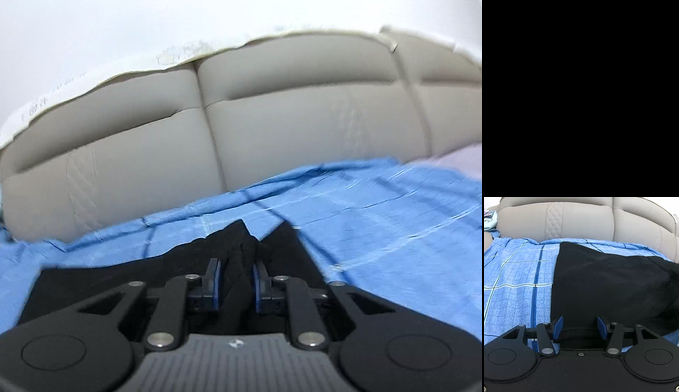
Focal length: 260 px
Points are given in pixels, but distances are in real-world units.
Give me the direct distance from point (262,186) to point (37,58).
87.8cm.
Give me the direct distance from point (324,60) to point (136,200).
62.3cm.
Give me the direct distance from point (201,297) to point (323,129).
58.5cm.
between point (201,297) and point (323,129) which is further from camera
Point (323,129).
Need depth of point (136,200) from the camera.
57.7cm.
Let me know the depth of point (324,60).
62.2cm.
